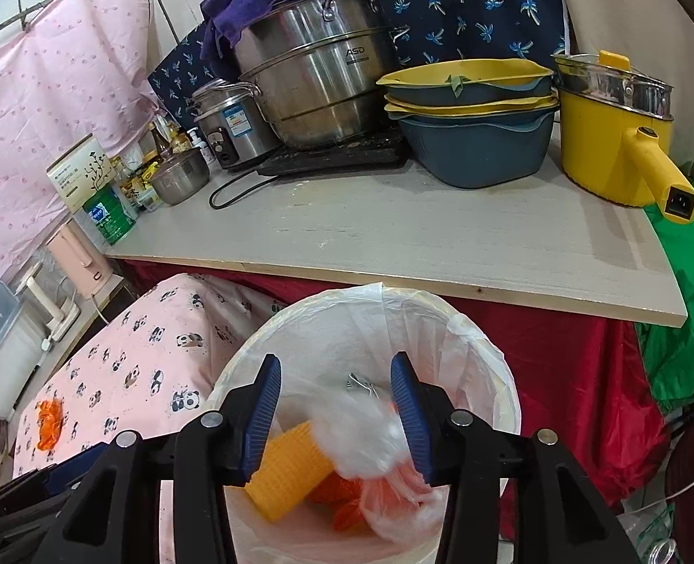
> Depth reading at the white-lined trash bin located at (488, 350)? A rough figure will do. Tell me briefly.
Roughly 0.19 m from the viewpoint.
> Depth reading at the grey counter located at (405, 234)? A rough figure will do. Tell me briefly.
Roughly 0.31 m from the viewpoint.
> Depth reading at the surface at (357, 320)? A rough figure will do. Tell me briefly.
Roughly 0.30 m from the viewpoint.
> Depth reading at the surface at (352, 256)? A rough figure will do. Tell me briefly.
Roughly 0.30 m from the viewpoint.
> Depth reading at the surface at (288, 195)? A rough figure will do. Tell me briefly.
Roughly 0.48 m from the viewpoint.
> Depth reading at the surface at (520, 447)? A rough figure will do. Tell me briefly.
Roughly 0.07 m from the viewpoint.
